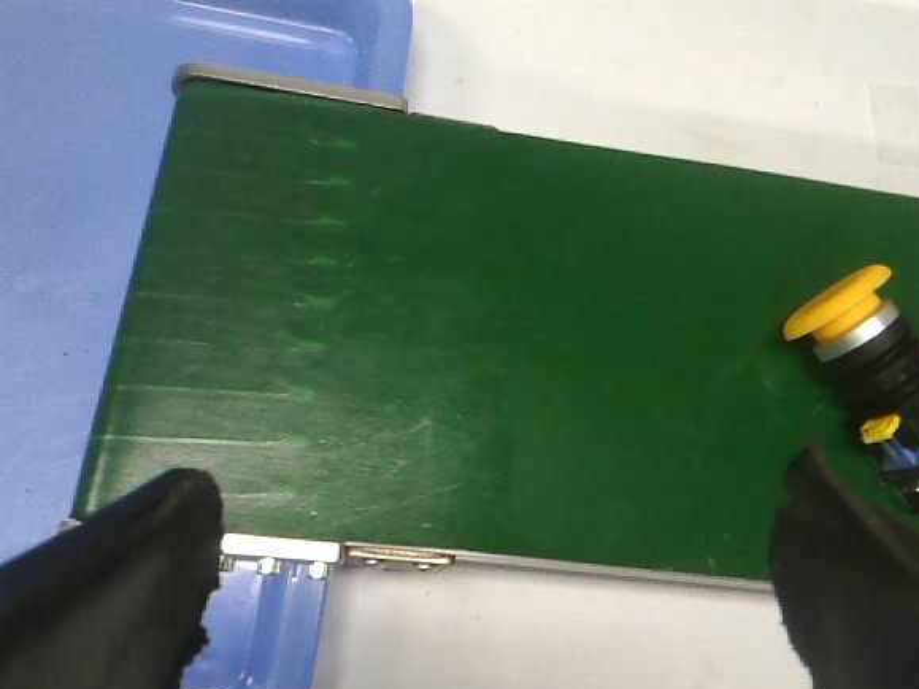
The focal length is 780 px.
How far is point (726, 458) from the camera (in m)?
0.260
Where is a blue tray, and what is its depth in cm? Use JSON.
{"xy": [86, 72], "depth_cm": 33.0}
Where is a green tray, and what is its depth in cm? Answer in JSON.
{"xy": [429, 332], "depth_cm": 25.6}
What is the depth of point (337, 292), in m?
0.255
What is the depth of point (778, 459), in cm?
26.3
